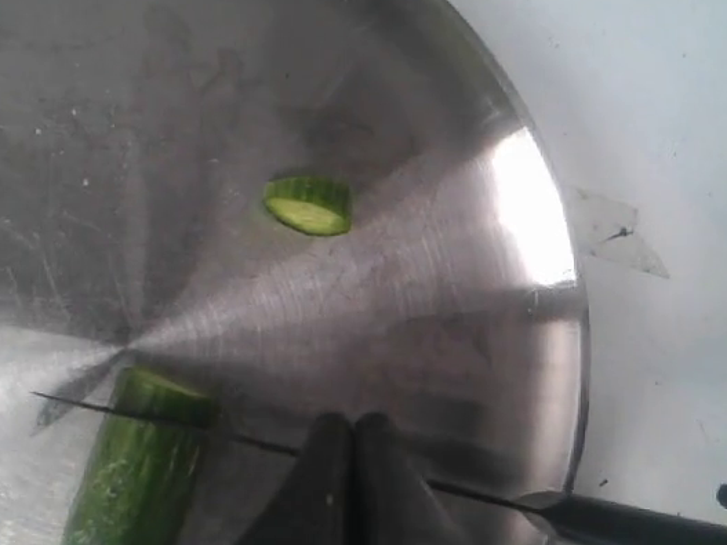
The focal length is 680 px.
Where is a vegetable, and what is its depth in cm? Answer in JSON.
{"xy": [313, 206], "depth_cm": 17.5}
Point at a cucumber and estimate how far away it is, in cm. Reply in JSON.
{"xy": [130, 505], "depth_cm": 14.7}
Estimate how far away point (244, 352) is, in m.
0.183
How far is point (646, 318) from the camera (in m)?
0.219
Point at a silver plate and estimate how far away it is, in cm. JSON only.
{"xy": [100, 127], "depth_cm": 17.7}
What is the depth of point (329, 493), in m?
0.088
